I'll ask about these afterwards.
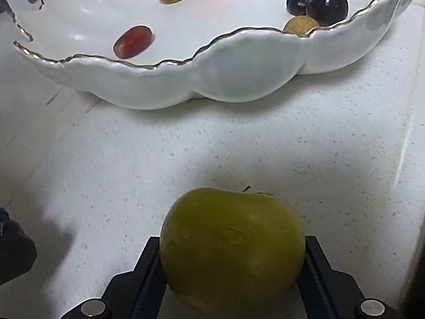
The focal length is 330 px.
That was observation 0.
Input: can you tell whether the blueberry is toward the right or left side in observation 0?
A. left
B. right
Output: B. right
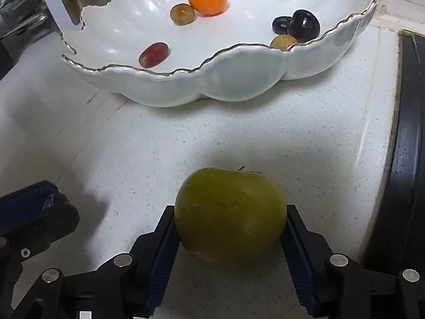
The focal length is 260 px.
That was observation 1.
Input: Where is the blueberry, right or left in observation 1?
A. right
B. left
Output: A. right
